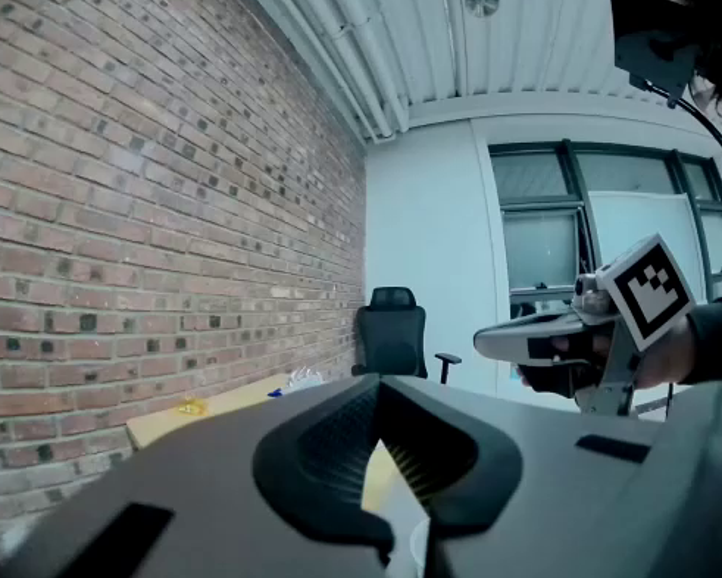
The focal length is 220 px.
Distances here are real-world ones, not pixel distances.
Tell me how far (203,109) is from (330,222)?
3.022 ft

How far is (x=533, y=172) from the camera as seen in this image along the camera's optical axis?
172.6 centimetres

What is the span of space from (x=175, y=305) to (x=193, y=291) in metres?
0.070

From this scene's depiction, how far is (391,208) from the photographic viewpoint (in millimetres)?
1852

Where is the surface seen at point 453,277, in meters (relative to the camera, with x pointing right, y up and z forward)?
(0.714, 0.085, 1.625)

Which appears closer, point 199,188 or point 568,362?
point 568,362

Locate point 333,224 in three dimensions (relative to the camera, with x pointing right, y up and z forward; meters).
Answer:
(-0.184, 0.419, 1.397)

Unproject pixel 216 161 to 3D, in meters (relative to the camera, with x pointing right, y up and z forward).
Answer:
(-0.511, 0.435, 0.631)

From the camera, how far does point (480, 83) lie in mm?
1341

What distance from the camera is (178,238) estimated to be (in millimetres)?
548

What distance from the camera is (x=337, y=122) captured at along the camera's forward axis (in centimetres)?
142.5

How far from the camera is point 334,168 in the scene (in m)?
1.403

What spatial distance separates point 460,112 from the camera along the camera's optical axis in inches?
60.82

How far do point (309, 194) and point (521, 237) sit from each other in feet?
6.234

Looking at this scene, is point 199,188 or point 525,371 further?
point 199,188

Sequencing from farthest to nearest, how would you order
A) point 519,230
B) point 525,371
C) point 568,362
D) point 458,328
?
1. point 519,230
2. point 458,328
3. point 525,371
4. point 568,362

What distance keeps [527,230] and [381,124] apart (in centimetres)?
164.9

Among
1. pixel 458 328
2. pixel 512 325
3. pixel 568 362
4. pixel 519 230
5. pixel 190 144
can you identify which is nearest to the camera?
pixel 568 362

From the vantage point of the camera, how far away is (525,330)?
0.168 m

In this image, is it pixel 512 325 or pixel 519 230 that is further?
pixel 519 230

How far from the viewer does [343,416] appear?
0.269 feet

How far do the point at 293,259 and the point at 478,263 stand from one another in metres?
1.330

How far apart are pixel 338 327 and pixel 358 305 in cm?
33.7
